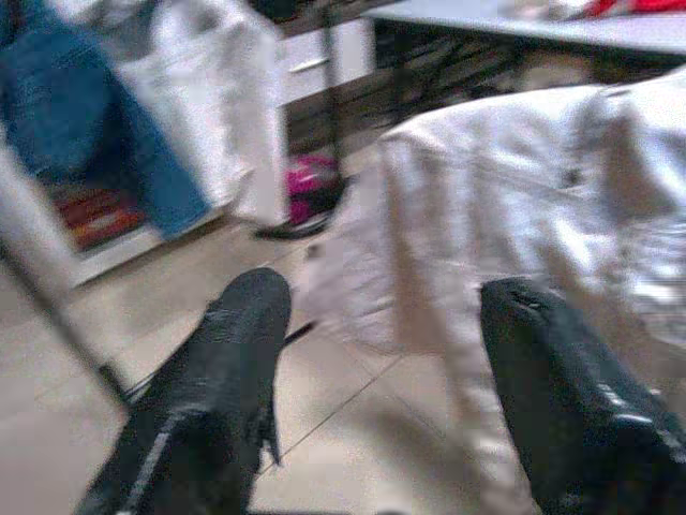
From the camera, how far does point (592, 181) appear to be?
0.279m

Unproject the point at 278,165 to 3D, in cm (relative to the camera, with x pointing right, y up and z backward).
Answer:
(-11.5, 15.5, -74.5)

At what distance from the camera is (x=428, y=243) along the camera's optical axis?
36.1 cm

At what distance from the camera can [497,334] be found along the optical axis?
9.1 centimetres

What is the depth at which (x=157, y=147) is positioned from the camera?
593 millimetres

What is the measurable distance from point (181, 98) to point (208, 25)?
0.117 m

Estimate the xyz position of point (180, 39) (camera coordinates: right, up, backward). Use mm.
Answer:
(-247, 327, -652)

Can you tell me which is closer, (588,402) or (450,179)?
(588,402)

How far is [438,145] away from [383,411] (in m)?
0.726

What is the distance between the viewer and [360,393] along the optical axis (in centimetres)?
96.2

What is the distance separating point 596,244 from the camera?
0.918 ft

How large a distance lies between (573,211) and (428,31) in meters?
0.684

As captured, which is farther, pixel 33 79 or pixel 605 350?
pixel 33 79

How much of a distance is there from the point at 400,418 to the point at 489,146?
28.76 inches

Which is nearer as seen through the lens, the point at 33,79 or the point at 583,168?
the point at 583,168

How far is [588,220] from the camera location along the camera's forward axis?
0.928 feet

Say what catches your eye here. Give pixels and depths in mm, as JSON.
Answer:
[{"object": "garment", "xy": [515, 205], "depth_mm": 307}]

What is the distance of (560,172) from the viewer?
28.8cm
